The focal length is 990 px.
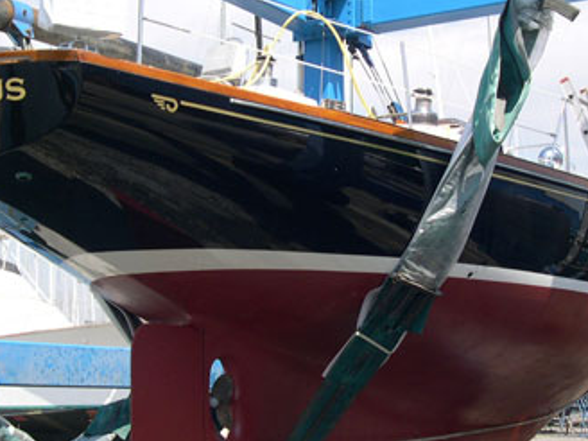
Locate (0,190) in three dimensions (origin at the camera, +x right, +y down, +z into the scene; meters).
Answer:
(-1.63, -0.16, 5.52)

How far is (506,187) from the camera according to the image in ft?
21.1

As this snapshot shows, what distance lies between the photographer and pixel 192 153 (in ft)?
17.2

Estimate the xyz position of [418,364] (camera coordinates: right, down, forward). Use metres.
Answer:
(0.79, 0.91, 6.25)

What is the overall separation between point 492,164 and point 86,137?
6.73ft

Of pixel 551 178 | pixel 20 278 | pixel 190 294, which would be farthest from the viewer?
pixel 20 278

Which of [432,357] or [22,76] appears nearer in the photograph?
[22,76]

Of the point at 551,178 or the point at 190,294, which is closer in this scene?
the point at 190,294

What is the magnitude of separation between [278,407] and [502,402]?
1.97 m

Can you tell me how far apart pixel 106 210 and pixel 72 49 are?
997 mm

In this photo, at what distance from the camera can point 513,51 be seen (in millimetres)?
4989

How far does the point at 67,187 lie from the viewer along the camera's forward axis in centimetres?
535

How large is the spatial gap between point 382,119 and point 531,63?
167 cm

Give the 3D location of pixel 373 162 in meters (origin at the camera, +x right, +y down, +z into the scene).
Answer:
(0.47, -0.34, 5.80)

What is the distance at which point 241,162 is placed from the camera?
17.7 feet

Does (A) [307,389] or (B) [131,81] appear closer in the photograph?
(B) [131,81]

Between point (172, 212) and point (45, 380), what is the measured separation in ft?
9.37

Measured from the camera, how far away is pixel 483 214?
20.5ft

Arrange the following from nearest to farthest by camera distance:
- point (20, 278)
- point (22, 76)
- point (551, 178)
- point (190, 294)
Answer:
point (22, 76) < point (190, 294) < point (551, 178) < point (20, 278)

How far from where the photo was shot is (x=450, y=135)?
22.2ft

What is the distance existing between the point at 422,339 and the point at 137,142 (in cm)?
223

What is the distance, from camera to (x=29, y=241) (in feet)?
21.2

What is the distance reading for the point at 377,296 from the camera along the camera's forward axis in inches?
211
